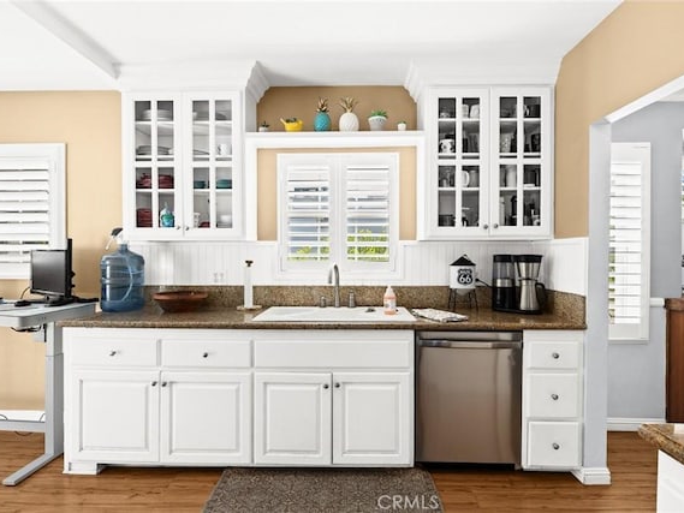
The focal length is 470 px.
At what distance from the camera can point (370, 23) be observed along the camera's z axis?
2525mm

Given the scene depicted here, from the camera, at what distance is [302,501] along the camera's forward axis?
8.04 ft

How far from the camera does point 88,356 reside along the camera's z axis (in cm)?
269

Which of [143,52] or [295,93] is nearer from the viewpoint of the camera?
[143,52]

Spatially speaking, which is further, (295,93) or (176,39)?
(295,93)

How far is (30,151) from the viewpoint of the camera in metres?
3.38

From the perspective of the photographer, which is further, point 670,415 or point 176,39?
point 670,415

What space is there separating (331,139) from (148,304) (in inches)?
69.6

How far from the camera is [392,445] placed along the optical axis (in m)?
2.69

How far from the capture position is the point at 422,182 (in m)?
3.10

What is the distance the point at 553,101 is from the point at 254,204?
2.11 meters

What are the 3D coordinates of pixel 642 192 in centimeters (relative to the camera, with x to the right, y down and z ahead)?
(213, -45, 336)

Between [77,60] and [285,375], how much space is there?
7.51 ft

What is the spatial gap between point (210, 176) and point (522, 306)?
220 cm

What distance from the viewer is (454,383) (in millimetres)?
2707

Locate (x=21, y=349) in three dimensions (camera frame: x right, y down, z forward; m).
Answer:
(-2.38, 0.69, 3.42)

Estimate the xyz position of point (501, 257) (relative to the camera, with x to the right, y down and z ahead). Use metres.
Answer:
(1.06, 0.01, 3.11)

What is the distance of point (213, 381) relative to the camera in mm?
2676

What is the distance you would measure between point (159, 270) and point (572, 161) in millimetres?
2851

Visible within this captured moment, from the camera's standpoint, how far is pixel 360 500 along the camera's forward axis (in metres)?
2.47

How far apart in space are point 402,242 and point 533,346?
3.70ft
